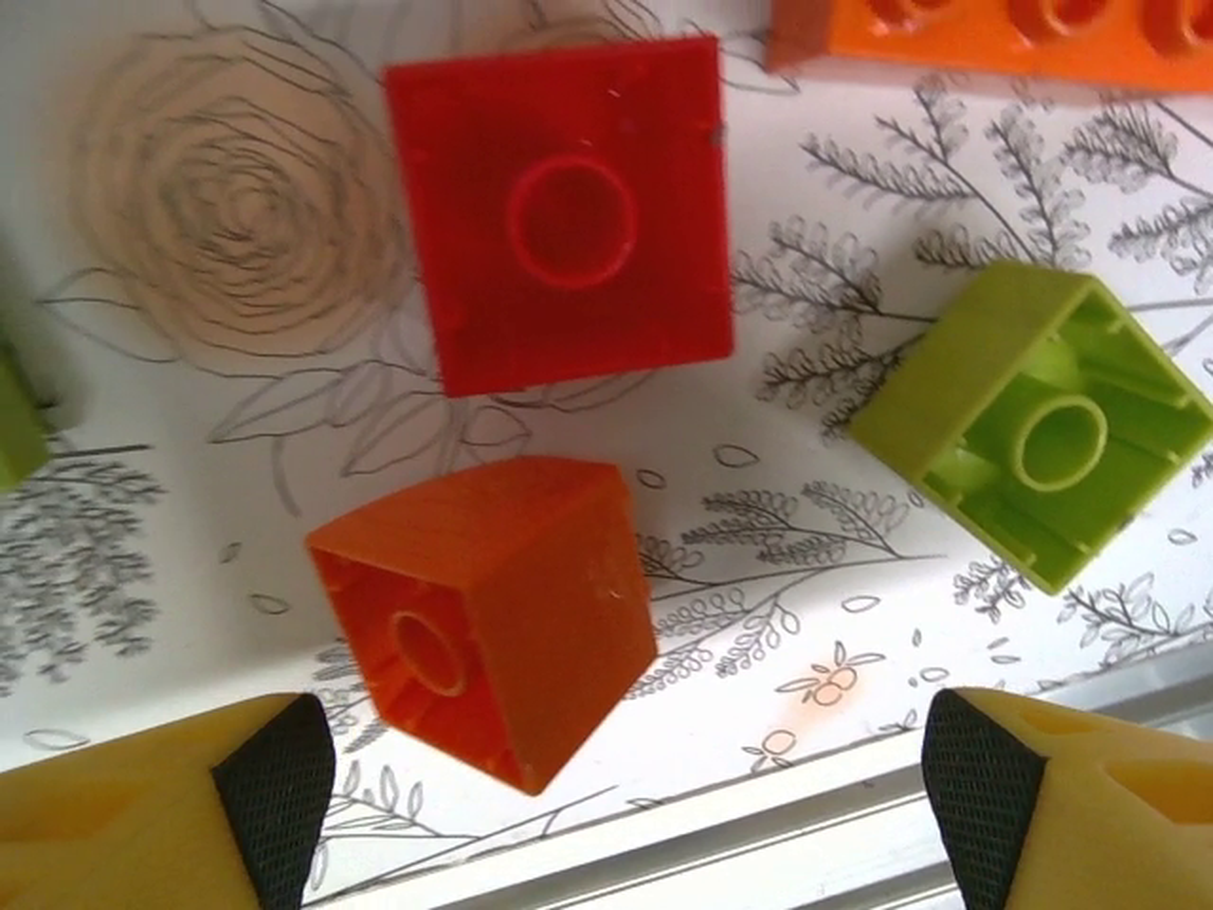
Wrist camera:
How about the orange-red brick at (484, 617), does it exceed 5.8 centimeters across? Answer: No.
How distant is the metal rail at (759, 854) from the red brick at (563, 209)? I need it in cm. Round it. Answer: 13 centimeters.
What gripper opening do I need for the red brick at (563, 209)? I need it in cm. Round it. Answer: 3 centimeters.
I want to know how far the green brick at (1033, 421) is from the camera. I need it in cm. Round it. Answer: 9 centimeters.
